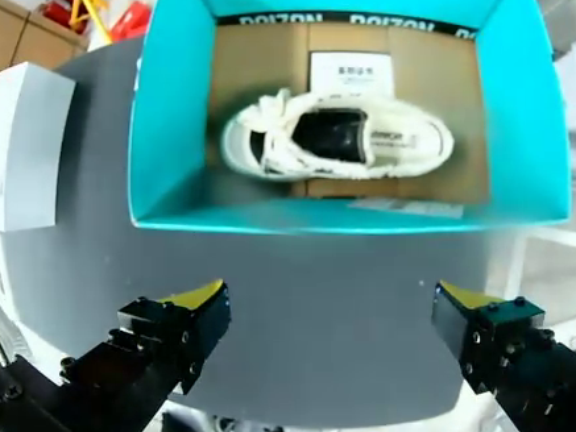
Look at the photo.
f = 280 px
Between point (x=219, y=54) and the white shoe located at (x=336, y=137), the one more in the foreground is the white shoe located at (x=336, y=137).
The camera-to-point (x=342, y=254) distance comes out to 0.350 meters.
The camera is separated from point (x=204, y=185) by 0.357 meters.
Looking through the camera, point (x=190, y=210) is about 0.298 meters away.
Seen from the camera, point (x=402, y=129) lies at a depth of 0.285 meters.
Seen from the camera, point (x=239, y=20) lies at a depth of 0.318 meters.
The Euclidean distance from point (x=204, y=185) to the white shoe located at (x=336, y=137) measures 0.186 meters.
